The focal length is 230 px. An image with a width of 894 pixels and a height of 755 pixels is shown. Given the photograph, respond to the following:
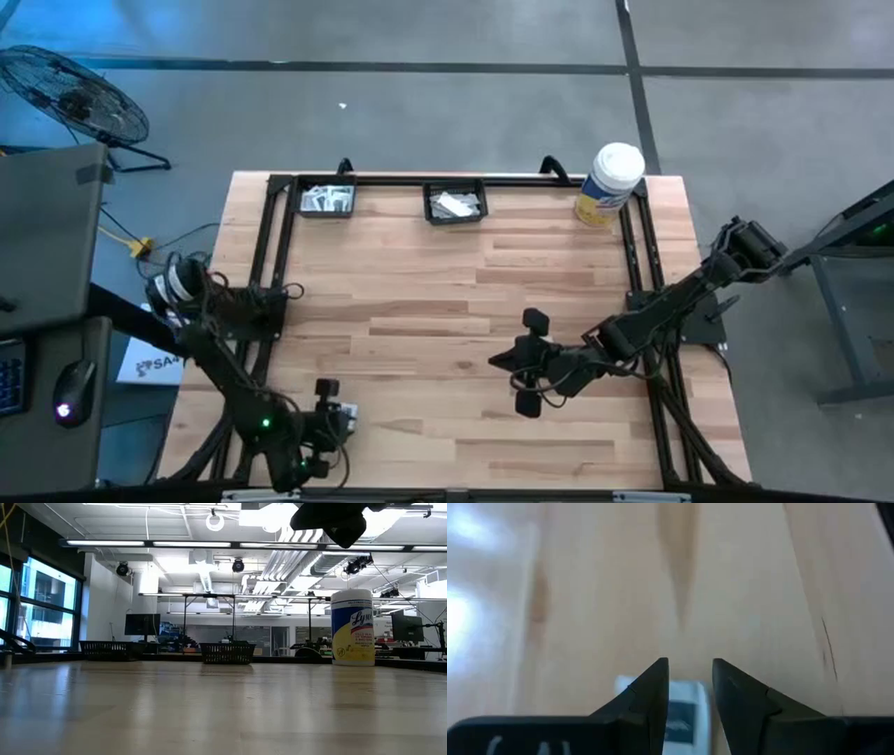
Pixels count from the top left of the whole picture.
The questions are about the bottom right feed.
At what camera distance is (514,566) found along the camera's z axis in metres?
0.170

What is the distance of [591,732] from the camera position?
3.4 centimetres

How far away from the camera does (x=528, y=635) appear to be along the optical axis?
5.98 inches

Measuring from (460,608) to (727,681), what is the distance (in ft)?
0.648

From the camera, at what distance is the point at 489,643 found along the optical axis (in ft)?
0.506

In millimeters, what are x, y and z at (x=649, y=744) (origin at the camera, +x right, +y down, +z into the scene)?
(-6, 31, 63)

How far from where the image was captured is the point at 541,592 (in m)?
0.161

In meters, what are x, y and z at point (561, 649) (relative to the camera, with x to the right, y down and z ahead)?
(-0.072, 0.012, 0.147)

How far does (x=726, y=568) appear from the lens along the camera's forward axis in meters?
0.149

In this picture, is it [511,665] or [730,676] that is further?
[511,665]

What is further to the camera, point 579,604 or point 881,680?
point 579,604

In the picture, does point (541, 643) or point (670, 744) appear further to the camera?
point (541, 643)

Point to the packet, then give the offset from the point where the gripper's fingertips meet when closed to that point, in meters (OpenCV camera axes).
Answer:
(681, 712), offset (-0.005, 0.024, 0.011)

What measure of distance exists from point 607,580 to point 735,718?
12.1 cm

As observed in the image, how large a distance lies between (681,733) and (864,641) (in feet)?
0.375

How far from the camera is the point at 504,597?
163 millimetres

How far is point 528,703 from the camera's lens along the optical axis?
13.9cm

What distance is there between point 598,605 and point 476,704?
99mm
